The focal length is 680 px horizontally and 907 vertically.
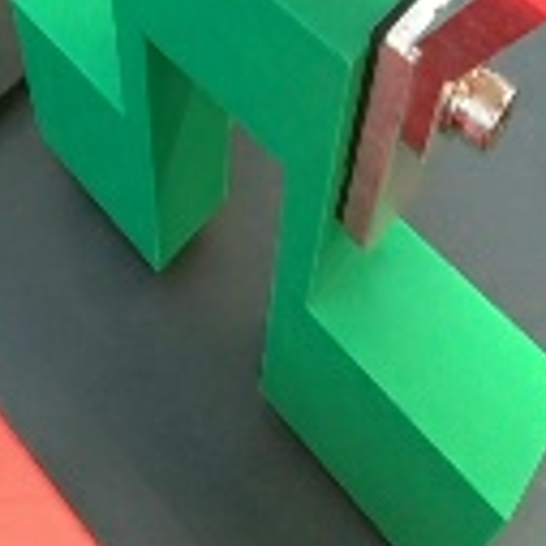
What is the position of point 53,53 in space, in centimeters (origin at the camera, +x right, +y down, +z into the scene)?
(-6.9, -5.2, 20.5)

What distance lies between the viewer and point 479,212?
0.768 feet

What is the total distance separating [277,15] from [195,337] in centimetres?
9.9

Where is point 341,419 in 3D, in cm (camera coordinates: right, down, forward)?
(1.8, 2.9, 18.3)

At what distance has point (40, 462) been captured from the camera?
0.186 meters

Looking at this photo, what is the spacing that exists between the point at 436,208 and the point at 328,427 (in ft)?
0.249

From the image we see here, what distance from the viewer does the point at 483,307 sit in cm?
17.5

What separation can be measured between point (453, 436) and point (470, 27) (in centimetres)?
7.6

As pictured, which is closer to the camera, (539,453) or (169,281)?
(539,453)

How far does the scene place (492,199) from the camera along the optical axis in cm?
23.7

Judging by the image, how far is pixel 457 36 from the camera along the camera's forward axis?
0.373 ft

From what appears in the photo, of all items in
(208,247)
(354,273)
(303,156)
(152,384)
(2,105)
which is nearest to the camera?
(303,156)

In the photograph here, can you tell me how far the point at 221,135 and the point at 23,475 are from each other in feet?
0.363

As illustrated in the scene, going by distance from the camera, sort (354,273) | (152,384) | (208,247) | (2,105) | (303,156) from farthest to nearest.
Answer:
(2,105), (208,247), (152,384), (354,273), (303,156)

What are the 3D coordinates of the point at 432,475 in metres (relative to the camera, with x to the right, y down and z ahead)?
(0.037, 0.036, 0.165)

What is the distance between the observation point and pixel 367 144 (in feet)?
0.443

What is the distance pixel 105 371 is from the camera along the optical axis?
20.0cm

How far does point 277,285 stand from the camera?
0.176 meters

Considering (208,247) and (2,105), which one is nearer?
(208,247)

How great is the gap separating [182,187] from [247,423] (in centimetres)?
5.8

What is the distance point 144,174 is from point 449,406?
0.321ft

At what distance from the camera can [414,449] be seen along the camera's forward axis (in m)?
0.164

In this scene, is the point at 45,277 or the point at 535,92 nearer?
the point at 45,277
